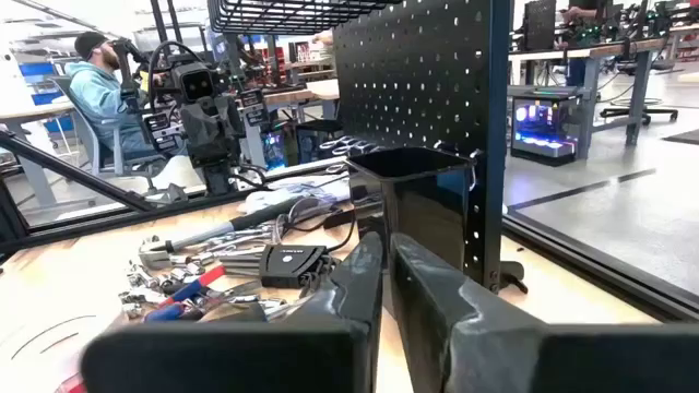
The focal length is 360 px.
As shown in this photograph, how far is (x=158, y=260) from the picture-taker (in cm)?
50.4

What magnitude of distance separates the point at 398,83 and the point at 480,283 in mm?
221

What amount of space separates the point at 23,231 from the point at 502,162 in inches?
31.45

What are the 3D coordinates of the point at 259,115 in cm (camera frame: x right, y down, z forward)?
(-14.8, -13.9, 60.5)

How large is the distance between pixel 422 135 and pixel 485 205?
4.04 inches

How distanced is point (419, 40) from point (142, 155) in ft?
8.037

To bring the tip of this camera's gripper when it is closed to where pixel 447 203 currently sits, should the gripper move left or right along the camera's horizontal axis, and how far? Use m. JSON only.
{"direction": "right", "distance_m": 0.068}

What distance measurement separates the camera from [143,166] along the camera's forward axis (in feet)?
7.593

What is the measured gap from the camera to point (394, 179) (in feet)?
0.844

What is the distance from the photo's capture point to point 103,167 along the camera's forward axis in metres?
2.384

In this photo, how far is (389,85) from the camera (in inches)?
15.85

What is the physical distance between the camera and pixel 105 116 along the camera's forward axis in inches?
87.03

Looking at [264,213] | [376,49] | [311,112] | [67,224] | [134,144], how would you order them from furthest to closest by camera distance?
[311,112] → [134,144] → [67,224] → [264,213] → [376,49]

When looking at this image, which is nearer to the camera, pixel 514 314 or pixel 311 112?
pixel 514 314

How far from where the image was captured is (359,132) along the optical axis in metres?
0.502

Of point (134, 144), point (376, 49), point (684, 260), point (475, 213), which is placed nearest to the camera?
point (475, 213)

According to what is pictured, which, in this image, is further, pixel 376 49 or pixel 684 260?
pixel 684 260

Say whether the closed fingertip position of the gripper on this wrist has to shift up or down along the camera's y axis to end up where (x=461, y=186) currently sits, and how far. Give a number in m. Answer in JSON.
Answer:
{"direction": "up", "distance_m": 0.027}

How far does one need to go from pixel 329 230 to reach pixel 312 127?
2245mm

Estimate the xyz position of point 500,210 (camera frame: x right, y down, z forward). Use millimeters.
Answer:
(132, 12, 301)

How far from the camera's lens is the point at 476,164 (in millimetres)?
287

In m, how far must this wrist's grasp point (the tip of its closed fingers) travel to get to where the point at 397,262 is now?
0.014

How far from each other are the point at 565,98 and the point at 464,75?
2.864 metres

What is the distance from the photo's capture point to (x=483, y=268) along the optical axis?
1.047 ft

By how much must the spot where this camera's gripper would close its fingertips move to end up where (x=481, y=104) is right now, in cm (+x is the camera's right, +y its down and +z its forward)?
(9.4, -9.0, 16.5)

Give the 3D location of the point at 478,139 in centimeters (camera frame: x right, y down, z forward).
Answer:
(10.6, -4.6, 28.4)

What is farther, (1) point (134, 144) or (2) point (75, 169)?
(1) point (134, 144)
